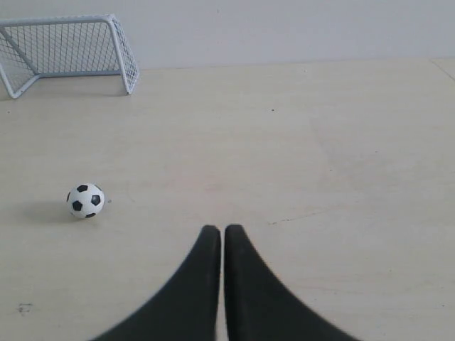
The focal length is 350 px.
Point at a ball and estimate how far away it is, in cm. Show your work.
Position in the image: (86, 201)
Endpoints: (79, 184), (93, 216)
Size in pixels = sqrt((93 - 79)^2 + (216 - 184)^2) = 35 px
True size: about 3.5 cm
Distance from the camera = focal length * true size / size in pixels = 350 * 3.5 / 35 = 35.0 cm
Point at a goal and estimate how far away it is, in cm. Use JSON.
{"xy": [67, 48], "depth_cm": 61.8}
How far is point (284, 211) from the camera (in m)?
0.36
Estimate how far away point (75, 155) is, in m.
0.45
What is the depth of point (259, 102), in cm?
54.0
